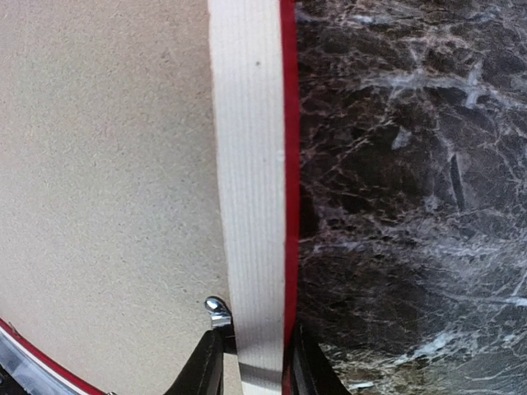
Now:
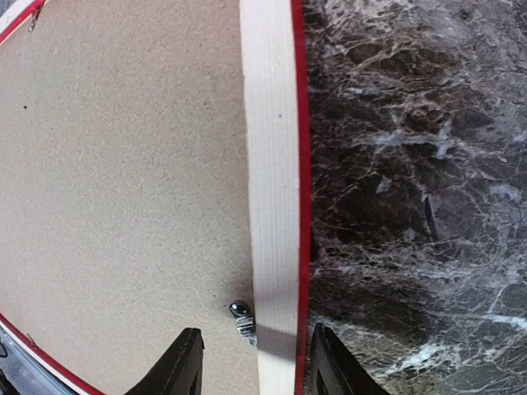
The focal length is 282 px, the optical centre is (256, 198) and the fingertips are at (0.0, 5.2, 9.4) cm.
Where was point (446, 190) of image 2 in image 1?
[477, 148]
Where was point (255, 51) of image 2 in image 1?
out of view
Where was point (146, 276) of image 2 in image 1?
[110, 267]
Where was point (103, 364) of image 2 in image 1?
[81, 355]
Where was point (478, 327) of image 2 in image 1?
[499, 311]
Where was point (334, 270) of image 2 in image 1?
[338, 247]
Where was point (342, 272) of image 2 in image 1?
[348, 250]
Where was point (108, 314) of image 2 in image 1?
[77, 306]
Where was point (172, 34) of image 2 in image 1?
out of view
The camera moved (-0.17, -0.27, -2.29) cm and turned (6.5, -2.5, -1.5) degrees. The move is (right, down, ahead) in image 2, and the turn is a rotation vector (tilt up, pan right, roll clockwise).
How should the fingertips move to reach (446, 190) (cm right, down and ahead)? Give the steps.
Match in image 1: (477, 148)
Lens distortion: too large to triangulate
Depth ≈ 8.1 cm
Right of the camera ≈ 6.5 cm
Down from the camera ≈ -0.3 cm
Offset = (right, down, depth) - fingertips = (6.5, -0.3, 8.1) - (0.0, 5.2, 9.4) = (6.5, -5.5, -1.3) cm
Would the fingertips close on that exact spot? no
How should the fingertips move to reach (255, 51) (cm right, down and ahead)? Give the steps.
Match in image 1: out of view, so can't triangulate
Depth ≈ 8.7 cm
Right of the camera ≈ 0.0 cm
Down from the camera ≈ -4.9 cm
Offset = (right, down, depth) - fingertips = (0.0, -4.9, 8.7) - (0.0, 5.2, 9.4) = (0.0, -10.1, -0.7) cm
Would the fingertips close on that exact spot? no
